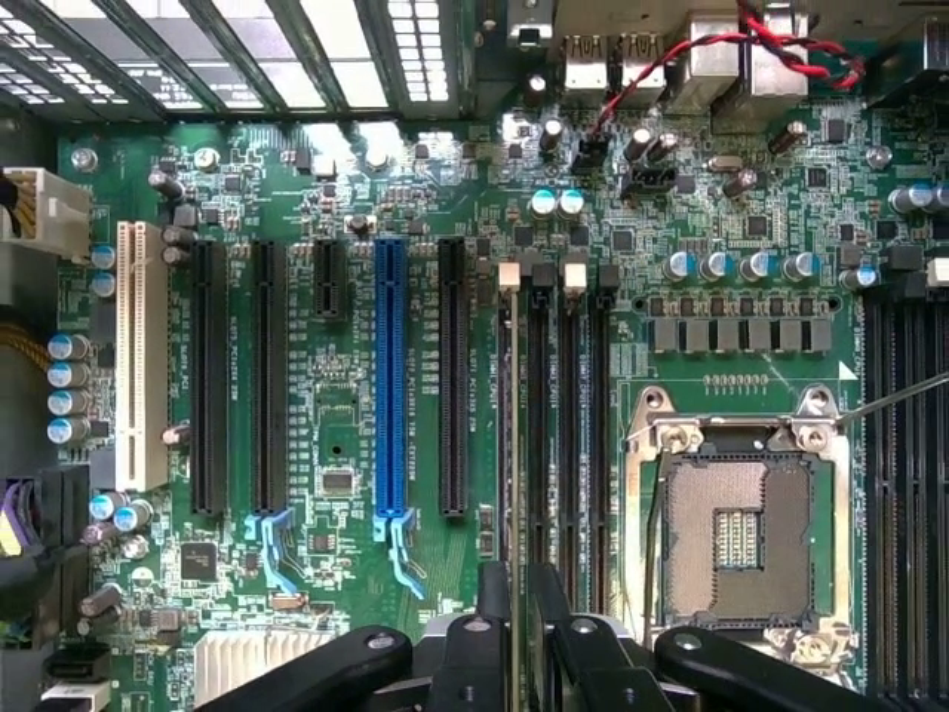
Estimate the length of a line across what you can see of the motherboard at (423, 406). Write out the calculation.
Actual size ~ 27.8 cm
Endpoints: (56, 418), (886, 392)
Size in the image = sqrt((886 - 56)**2 + (418 - 392)**2) = 830 px
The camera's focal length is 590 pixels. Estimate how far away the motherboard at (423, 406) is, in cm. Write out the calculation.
Distance from the camera = focal length * actual size / size in the image = 590 * 27.8 / 830 = 19.8 cm
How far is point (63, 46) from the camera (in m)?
0.15
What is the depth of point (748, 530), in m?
0.20
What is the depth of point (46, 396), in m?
0.20
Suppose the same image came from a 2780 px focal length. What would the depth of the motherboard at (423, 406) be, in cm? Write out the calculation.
Distance from the camera = focal length * actual size / size in the image = 2780 * 27.8 / 830 = 93.1 cm
